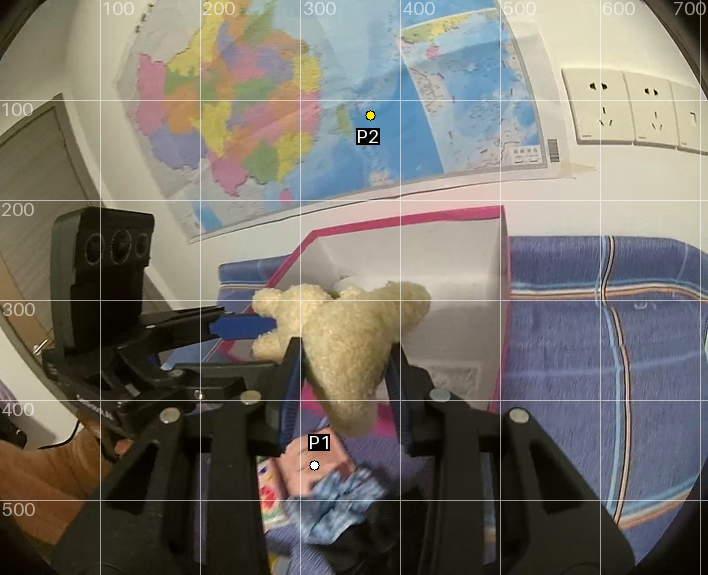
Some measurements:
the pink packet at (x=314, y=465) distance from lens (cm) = 22.5
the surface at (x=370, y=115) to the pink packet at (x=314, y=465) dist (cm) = 40.1
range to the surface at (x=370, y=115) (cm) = 29.5
